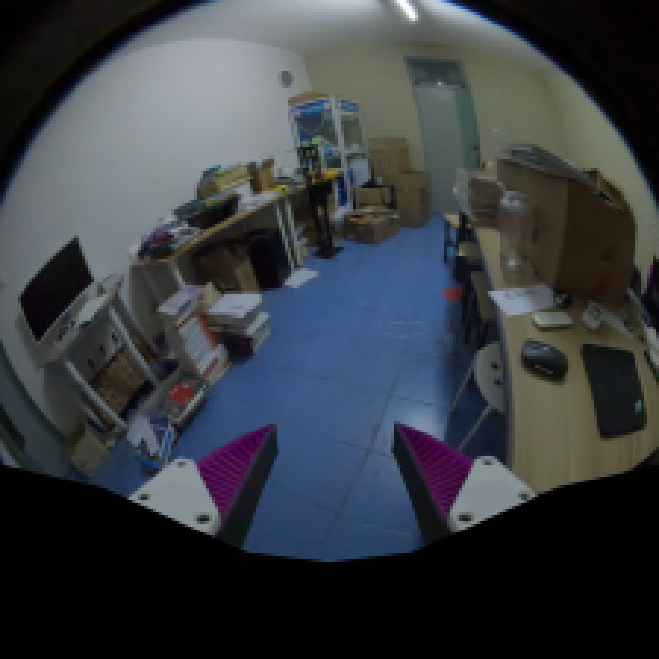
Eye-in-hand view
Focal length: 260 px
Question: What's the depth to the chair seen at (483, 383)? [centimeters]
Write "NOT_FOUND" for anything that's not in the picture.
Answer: 64

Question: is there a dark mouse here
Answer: yep

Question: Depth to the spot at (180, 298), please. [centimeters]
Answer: 120

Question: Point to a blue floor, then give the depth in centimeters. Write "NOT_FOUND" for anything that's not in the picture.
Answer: (325, 339), 157 centimeters

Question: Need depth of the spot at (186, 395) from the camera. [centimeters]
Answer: 119

